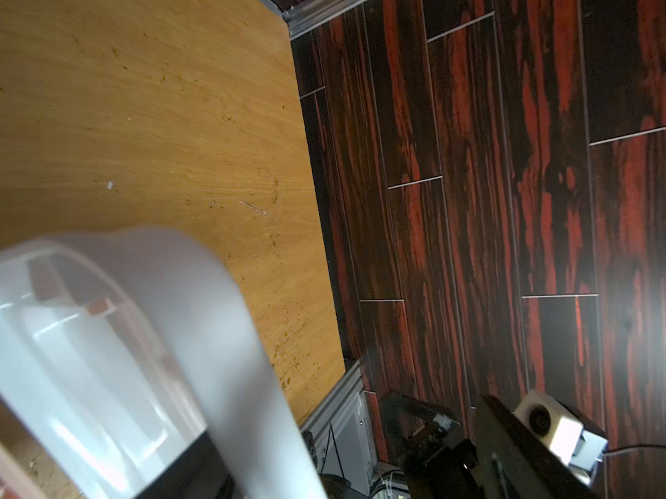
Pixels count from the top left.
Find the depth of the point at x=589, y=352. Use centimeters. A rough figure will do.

43

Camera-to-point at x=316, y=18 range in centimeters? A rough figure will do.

56

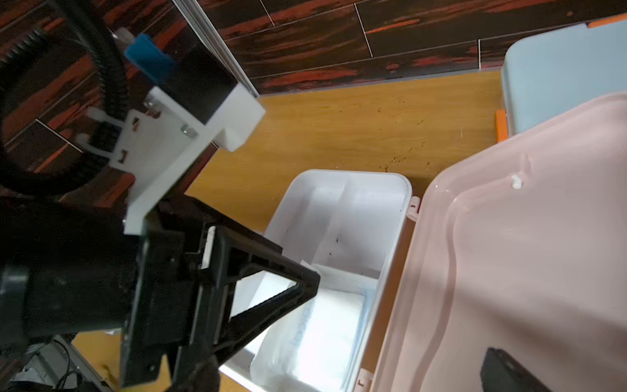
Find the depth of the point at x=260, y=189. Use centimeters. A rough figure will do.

61

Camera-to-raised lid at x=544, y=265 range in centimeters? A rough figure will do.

15

